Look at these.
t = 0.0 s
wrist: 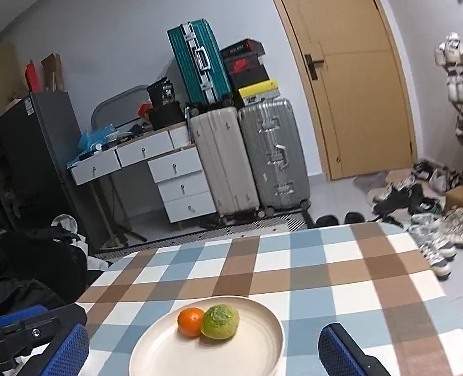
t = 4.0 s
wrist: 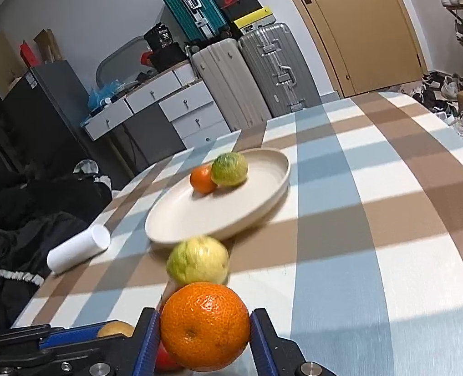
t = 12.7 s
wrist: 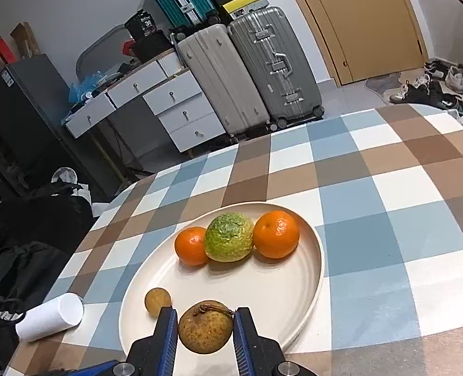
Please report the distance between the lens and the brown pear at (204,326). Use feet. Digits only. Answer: 0.4
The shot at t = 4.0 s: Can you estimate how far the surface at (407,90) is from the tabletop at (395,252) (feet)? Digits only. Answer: 8.3
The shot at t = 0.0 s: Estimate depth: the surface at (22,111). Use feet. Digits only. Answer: 6.0
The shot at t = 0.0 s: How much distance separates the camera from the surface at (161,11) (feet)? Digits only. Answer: 7.1
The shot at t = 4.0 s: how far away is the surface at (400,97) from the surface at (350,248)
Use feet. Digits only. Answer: 1.4
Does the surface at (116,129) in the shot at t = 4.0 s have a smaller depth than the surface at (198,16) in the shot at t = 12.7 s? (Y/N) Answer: N
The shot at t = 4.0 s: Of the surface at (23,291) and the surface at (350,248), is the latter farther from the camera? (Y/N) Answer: N
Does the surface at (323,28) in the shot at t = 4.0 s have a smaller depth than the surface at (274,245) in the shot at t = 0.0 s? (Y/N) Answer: N
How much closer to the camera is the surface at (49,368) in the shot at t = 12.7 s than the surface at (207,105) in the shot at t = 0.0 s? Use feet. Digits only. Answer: 5.4
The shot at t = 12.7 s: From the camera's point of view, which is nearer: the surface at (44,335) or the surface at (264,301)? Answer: surface at (264,301)
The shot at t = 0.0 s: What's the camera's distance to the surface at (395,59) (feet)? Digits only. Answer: 7.3
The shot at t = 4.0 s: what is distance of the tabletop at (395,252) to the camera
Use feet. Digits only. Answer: 0.6
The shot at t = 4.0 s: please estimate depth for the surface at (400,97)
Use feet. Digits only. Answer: 1.6
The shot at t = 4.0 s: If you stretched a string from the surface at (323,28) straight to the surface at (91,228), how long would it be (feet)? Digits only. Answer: 8.7
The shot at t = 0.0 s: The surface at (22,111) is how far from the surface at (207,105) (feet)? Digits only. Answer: 5.2
